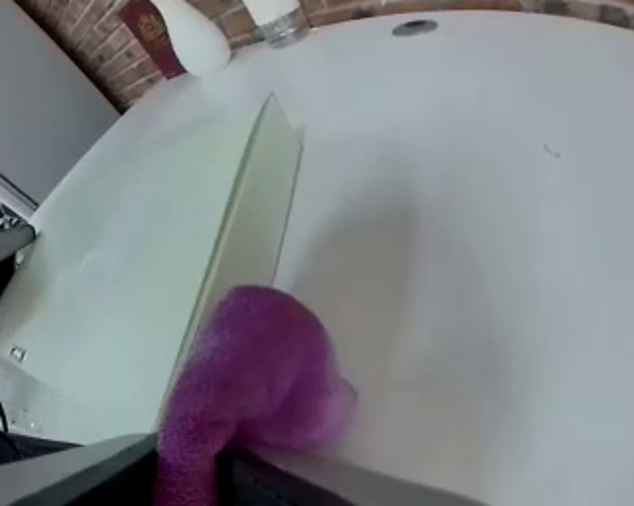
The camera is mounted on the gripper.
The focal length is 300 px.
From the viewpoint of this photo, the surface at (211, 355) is 9.3 cm away.
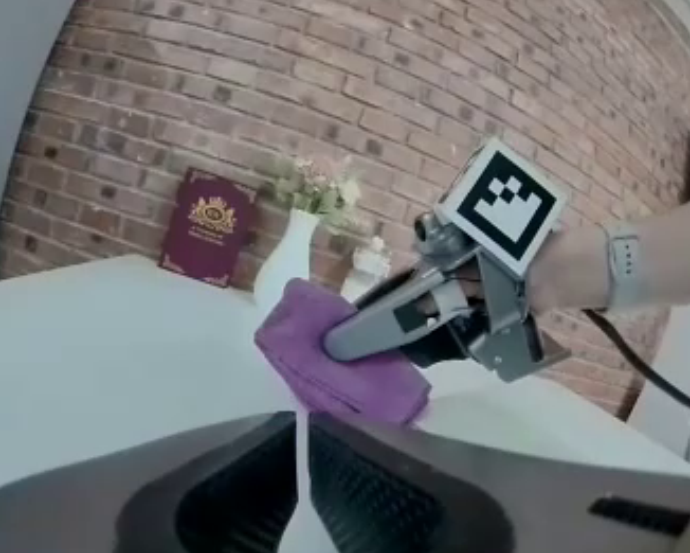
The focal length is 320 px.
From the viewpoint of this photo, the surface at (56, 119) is 52.2 cm away.
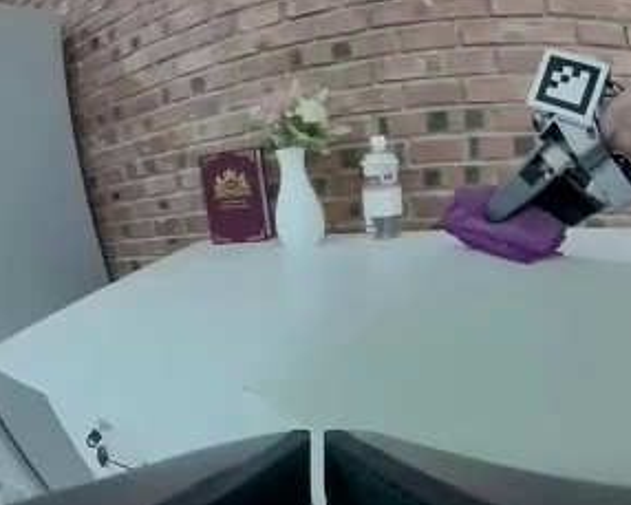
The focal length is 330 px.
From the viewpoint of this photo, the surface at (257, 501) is 7.2 cm away.
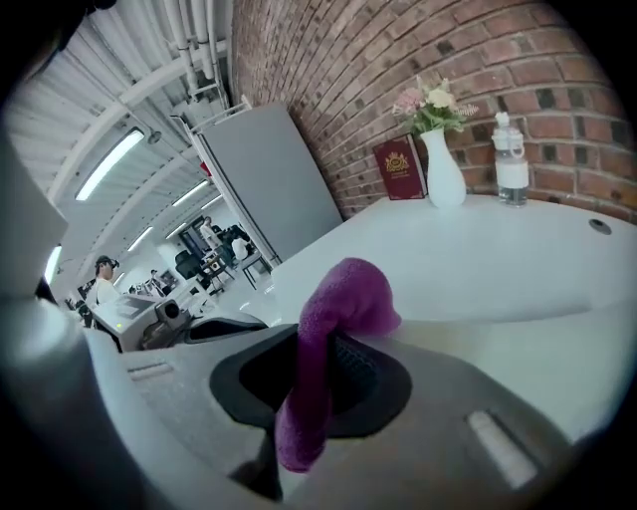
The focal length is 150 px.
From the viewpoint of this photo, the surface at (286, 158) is 77.1 cm away.
